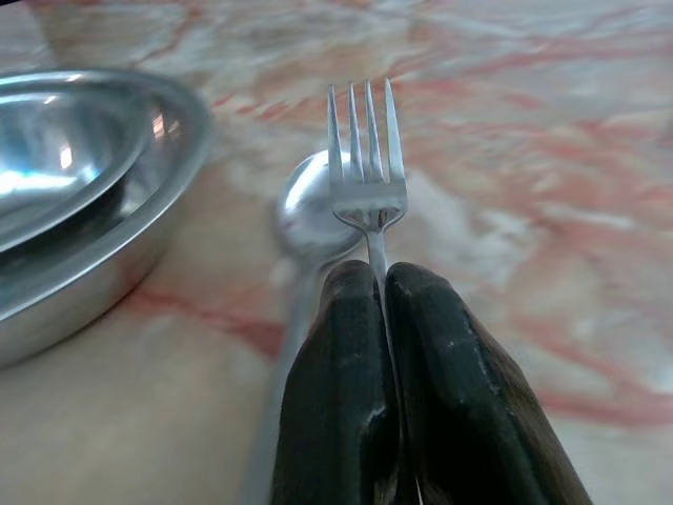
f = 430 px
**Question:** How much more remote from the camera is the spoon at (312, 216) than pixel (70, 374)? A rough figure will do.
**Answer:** 4 centimeters

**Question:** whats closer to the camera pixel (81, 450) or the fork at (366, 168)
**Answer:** pixel (81, 450)

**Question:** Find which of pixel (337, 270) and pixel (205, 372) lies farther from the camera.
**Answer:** pixel (205, 372)

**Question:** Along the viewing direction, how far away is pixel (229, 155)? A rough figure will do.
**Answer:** 23 centimeters

